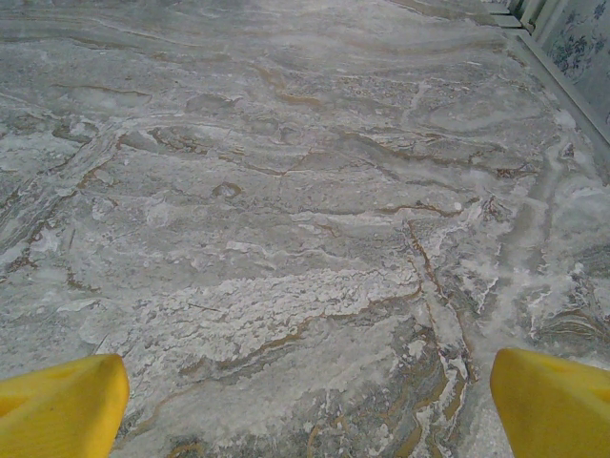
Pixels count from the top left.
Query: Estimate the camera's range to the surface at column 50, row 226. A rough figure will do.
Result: 179 millimeters from the camera.
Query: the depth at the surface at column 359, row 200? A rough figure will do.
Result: 200 millimeters or so.
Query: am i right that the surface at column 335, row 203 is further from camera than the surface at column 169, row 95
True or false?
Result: False.
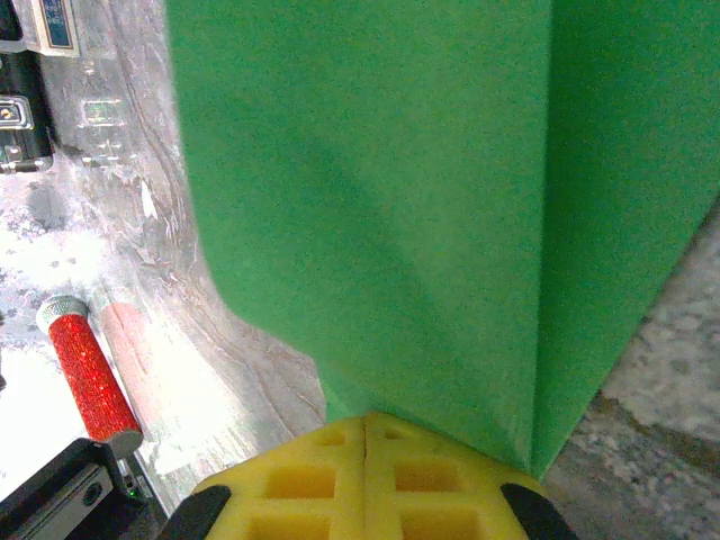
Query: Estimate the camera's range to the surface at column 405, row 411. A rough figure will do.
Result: 87 millimeters from the camera.
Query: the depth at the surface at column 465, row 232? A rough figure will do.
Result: 63 millimeters or so.
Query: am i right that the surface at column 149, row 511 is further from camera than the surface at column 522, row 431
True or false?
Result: True.
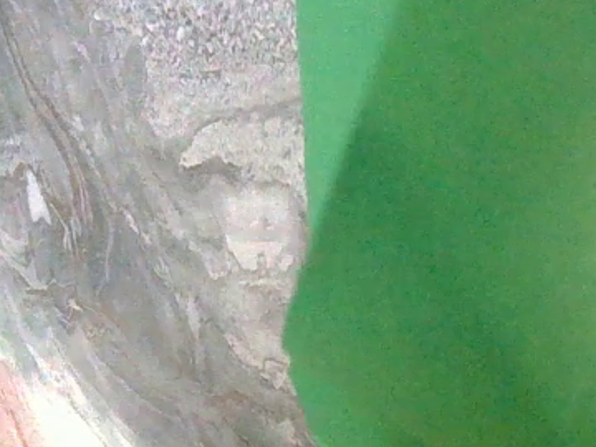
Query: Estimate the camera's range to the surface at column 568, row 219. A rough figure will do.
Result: 60 millimeters from the camera.
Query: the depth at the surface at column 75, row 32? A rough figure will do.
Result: 165 millimeters or so.
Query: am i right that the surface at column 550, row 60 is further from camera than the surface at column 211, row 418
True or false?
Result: False.
